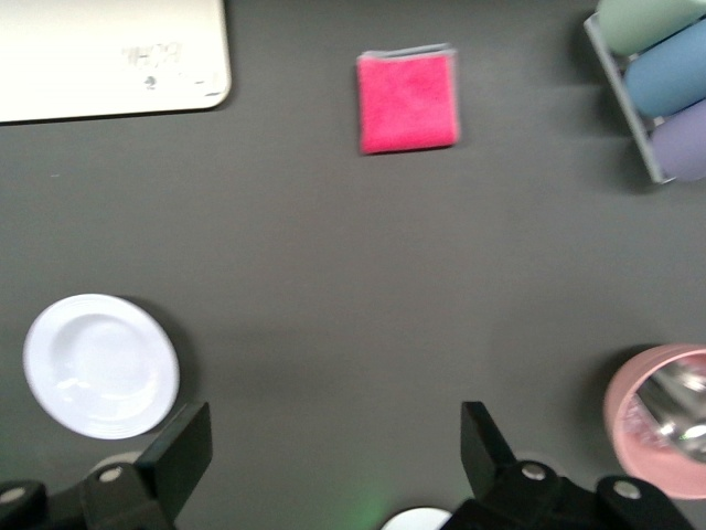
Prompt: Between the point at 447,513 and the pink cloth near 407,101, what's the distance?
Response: They're about 60.1 cm apart.

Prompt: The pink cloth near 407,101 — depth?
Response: Close to 51.7 cm.

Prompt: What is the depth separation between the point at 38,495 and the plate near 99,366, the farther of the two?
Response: By about 53.2 cm.

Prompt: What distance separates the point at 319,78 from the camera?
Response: About 54.0 cm from the camera.

